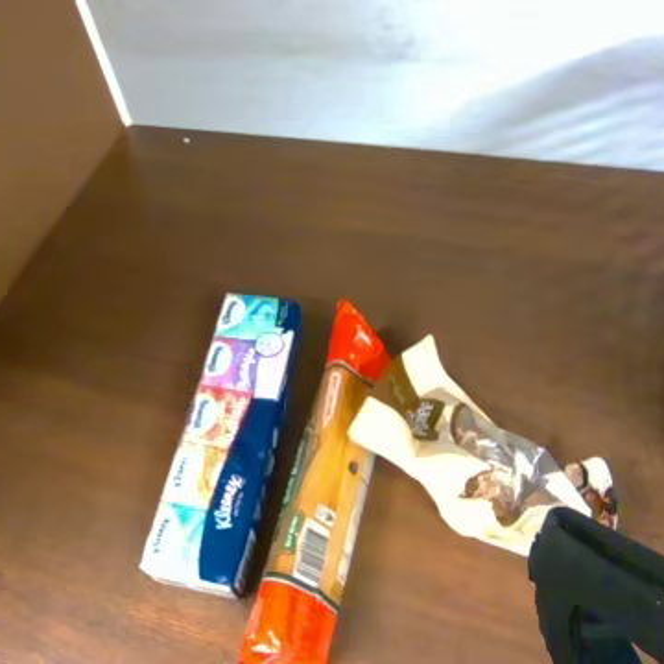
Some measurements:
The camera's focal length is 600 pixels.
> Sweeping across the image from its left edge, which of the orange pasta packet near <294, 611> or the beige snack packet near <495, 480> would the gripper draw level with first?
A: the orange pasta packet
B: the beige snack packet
A: the orange pasta packet
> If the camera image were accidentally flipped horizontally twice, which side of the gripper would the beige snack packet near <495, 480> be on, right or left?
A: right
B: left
A: right
